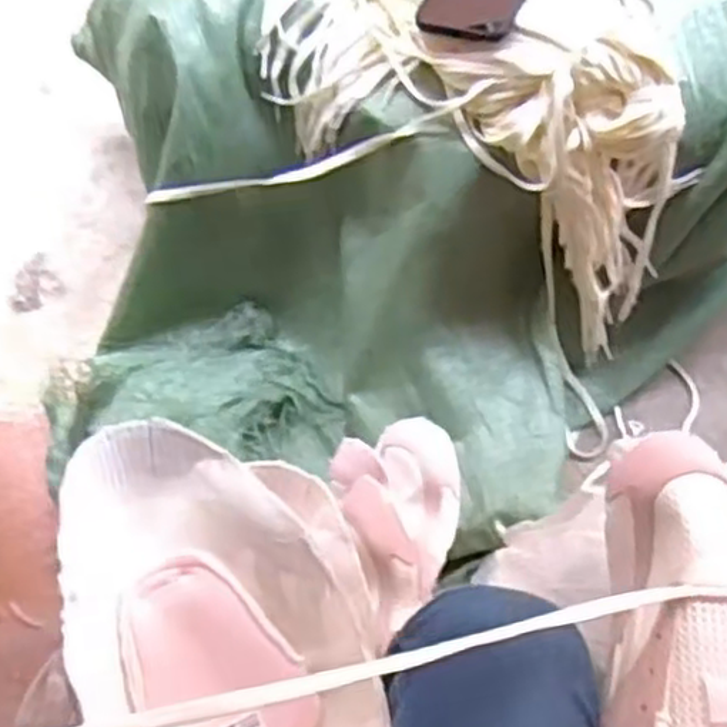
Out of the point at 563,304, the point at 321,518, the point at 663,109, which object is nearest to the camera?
the point at 321,518

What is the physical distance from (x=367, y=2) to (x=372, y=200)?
17.0 cm

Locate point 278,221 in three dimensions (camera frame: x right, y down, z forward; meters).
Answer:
(-0.082, -0.137, 0.934)

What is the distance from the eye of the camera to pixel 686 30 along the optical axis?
825mm

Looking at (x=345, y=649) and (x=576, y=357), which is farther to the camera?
(x=576, y=357)

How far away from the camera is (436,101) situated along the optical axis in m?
0.813

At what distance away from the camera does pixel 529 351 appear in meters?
0.916

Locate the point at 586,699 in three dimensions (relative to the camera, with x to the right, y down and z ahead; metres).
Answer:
(0.105, 0.158, 0.435)

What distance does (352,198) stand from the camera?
91.9cm

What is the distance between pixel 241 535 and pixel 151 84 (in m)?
0.539

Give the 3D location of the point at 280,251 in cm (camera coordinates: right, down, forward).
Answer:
(-8.2, -11.1, 95.4)

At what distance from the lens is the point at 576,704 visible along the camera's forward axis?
43.1 cm

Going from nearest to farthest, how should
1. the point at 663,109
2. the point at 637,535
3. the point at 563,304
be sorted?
the point at 637,535
the point at 663,109
the point at 563,304

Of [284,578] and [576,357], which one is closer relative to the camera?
[284,578]

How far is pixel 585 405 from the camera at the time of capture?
97.8 centimetres

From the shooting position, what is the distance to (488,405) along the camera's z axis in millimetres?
888

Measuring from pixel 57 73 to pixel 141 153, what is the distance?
0.440 meters

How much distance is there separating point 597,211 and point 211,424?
0.404 meters

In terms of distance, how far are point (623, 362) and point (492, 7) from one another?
0.400 metres

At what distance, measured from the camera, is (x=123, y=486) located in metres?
0.497

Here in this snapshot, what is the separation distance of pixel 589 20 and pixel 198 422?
494mm

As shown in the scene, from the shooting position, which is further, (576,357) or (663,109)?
(576,357)

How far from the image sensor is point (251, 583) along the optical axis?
1.650 feet
